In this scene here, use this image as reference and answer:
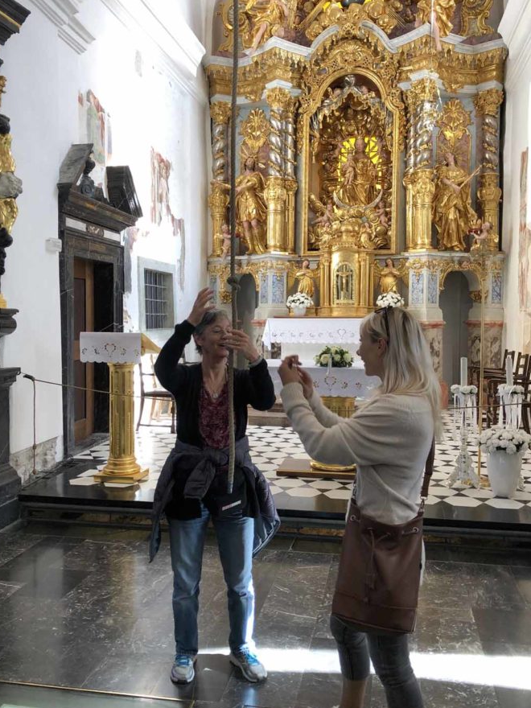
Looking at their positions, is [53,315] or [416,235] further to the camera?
[416,235]

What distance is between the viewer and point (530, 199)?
11216 millimetres

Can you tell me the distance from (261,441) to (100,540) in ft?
13.2

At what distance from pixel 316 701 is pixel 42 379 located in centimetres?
490

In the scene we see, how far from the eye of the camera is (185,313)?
12.9 m

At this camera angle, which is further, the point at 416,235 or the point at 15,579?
the point at 416,235

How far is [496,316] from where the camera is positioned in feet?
43.4

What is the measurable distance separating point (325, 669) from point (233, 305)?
2.11 meters

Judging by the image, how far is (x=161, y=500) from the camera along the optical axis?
309 cm

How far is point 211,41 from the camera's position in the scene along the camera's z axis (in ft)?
47.2

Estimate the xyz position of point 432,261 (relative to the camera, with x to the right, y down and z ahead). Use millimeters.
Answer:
(3317, -1847, 13256)

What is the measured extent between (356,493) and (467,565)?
9.88ft

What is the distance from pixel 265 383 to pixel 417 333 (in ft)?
2.97

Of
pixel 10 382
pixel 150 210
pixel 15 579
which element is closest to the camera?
pixel 15 579

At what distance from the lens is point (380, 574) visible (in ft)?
7.54

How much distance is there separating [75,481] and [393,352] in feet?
16.9

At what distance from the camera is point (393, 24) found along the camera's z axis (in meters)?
13.5

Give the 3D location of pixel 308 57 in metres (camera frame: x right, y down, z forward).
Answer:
(0.90, -6.20, 13.94)

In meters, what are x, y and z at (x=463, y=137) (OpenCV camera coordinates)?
(4.03, -4.42, 13.57)

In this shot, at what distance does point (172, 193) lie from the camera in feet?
40.1

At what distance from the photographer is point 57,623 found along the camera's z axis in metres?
4.05

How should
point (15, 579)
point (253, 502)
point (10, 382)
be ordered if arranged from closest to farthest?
1. point (253, 502)
2. point (15, 579)
3. point (10, 382)

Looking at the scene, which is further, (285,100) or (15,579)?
(285,100)
